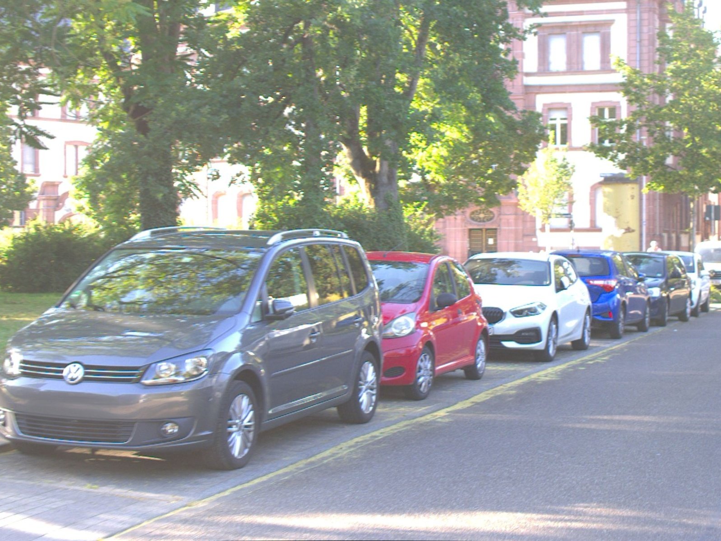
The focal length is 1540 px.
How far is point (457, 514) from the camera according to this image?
30.0 feet

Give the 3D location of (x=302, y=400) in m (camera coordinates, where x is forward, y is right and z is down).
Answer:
(11.90, -0.45, 0.99)

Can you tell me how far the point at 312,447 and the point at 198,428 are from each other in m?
1.92

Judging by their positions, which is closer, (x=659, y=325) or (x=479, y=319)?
(x=479, y=319)

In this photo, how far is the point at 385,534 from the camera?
27.8ft

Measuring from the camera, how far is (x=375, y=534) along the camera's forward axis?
8534mm

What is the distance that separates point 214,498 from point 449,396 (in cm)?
654

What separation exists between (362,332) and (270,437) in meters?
1.93

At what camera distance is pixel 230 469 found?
10.5 m

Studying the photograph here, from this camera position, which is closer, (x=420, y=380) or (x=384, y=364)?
(x=384, y=364)

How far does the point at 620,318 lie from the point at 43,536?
1819 cm

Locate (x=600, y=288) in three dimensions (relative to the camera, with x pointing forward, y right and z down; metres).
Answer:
(25.99, 4.03, 0.30)

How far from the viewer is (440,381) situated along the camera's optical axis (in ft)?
51.2

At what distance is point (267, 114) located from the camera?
28.2 m

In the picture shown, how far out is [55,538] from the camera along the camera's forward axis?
8.51 meters

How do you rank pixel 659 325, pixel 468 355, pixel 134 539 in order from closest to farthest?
pixel 134 539 → pixel 468 355 → pixel 659 325

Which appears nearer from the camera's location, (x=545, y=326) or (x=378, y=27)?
(x=545, y=326)

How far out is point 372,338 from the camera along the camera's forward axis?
12.9 m

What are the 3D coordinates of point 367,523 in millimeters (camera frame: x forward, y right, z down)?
(8806, 43, 1432)

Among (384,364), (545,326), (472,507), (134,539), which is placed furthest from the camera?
(545,326)

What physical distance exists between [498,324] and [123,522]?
940cm

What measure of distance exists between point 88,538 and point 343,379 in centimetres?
399

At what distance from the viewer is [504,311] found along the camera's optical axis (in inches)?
801
